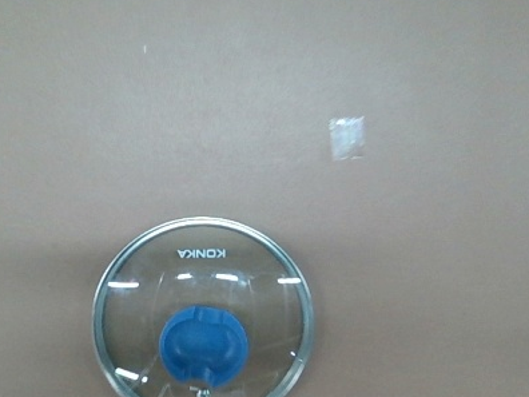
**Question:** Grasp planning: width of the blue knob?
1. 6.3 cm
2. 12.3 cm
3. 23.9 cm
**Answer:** 1

